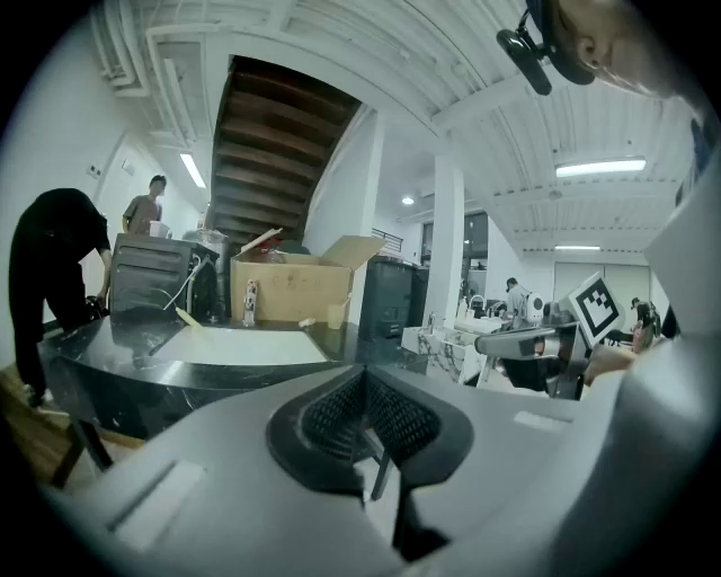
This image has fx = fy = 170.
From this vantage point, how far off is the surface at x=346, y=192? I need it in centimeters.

about 140.8 centimeters

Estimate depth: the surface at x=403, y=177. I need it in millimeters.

about 2942 millimeters

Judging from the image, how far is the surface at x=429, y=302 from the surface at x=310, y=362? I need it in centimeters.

about 141.0 centimeters

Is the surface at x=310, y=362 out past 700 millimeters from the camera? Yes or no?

no

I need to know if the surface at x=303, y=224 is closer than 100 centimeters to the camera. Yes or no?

no

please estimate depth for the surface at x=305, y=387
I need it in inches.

about 3.1 inches

